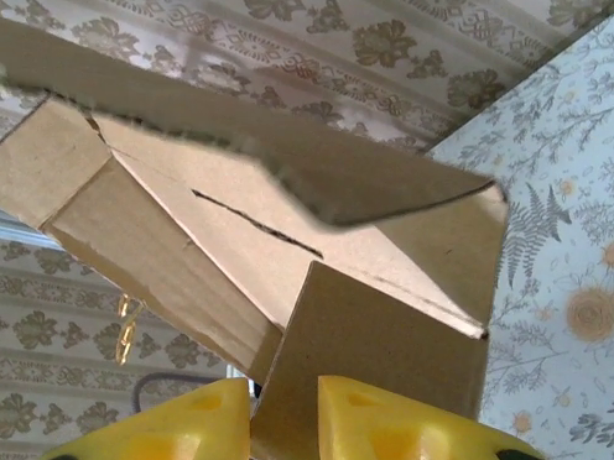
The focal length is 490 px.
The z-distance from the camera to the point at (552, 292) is 46.5 cm.
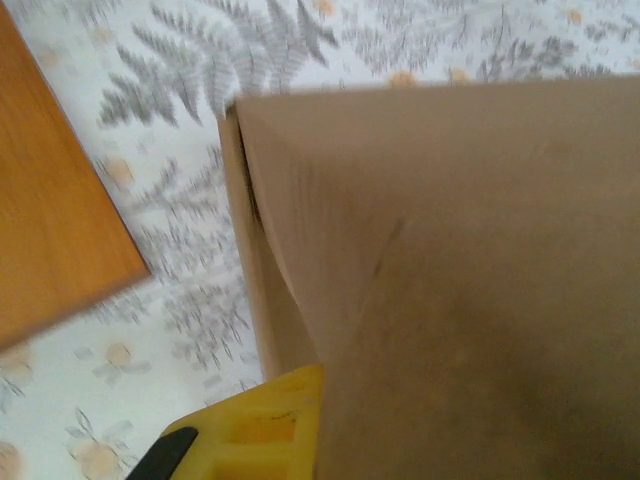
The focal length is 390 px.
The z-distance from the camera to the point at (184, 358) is 17.8 cm.
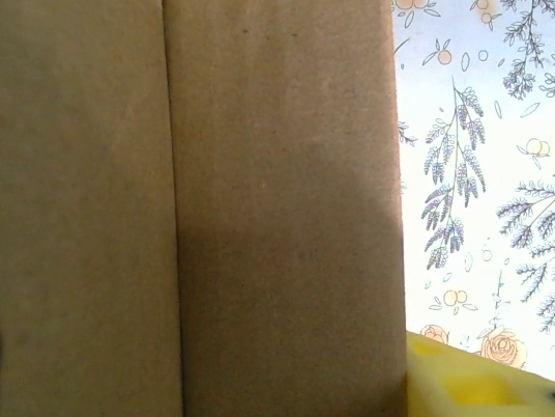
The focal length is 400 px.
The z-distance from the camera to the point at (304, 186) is 7.0 cm.
